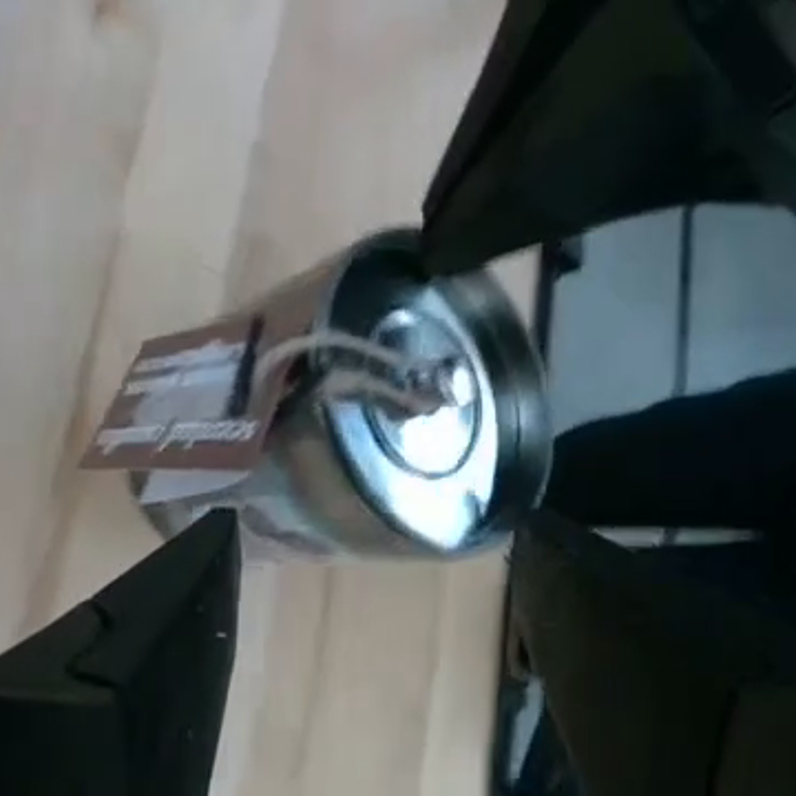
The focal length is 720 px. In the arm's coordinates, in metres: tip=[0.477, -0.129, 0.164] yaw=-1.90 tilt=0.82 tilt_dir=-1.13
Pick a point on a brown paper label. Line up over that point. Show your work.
Brown paper label: at (189, 419)
Where the gripper would land: (39, 538)
Offset right in the image ≈ -0.002 m
Offset up in the image ≈ 0.026 m
Image right, in the arm's axes = (cos(yaw), sin(yaw)) = (cos(-1.90), sin(-1.90)) = (-0.323, -0.946)
Image up, in the arm's axes = (-sin(yaw), cos(yaw)) = (0.946, -0.323)
Move = offset right × image right + offset up × image up = -0.002 × (-0.323, -0.946) + 0.026 × (0.946, -0.323) = (0.025, -0.007) m
Goal = tip + move = (0.477, -0.129) + (0.025, -0.007) = (0.502, -0.136) m
Distance to move = √(0.025² + (-0.007)²) = 0.026 m
Lined up before moving (within 0.02 m)? 0.026 ≥ 0.02, so no
